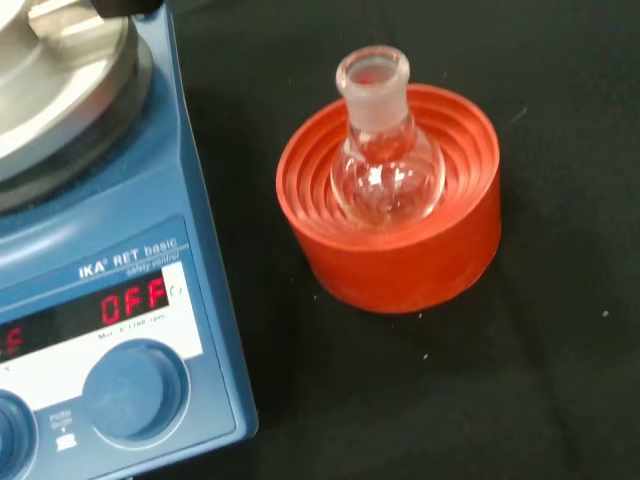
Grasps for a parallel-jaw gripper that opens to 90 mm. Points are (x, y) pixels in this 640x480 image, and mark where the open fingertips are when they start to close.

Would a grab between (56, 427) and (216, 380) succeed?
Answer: Yes

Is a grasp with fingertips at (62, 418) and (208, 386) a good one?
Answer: Yes

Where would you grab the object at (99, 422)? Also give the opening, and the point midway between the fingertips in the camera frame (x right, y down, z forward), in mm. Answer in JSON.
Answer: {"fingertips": [[113, 470], [154, 319]], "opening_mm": 56, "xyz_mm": [-70, 57, 230]}

